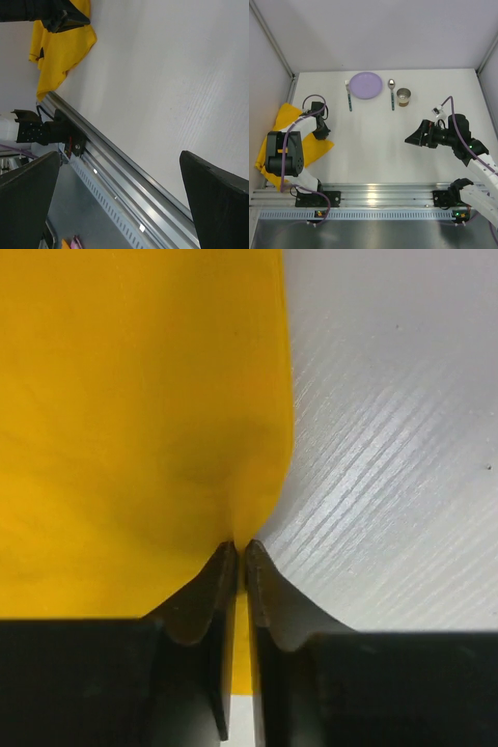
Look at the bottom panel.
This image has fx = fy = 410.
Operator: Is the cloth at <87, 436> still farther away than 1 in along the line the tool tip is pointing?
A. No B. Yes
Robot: A
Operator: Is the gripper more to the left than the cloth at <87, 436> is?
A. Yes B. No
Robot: B
